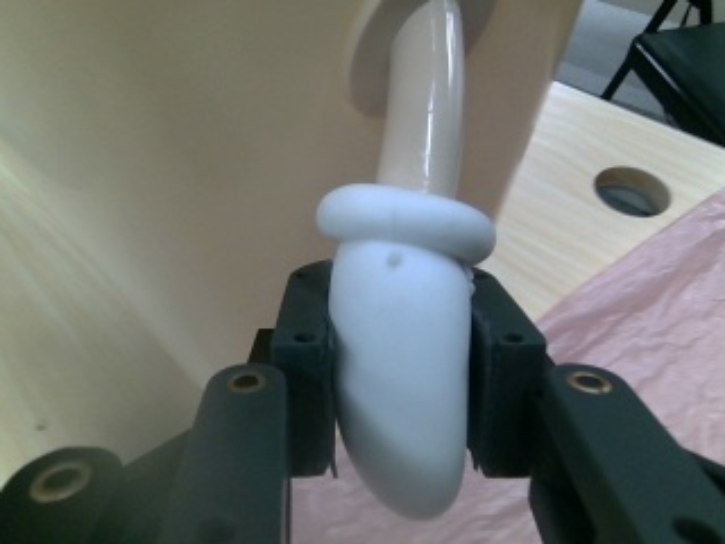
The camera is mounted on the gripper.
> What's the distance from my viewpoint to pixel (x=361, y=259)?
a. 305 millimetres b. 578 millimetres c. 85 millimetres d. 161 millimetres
c
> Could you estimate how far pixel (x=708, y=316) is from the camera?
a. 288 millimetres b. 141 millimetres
a
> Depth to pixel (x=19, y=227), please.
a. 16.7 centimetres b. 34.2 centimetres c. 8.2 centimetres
b
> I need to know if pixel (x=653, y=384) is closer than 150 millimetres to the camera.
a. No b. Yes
a
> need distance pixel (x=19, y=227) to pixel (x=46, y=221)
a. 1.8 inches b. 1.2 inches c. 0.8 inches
c
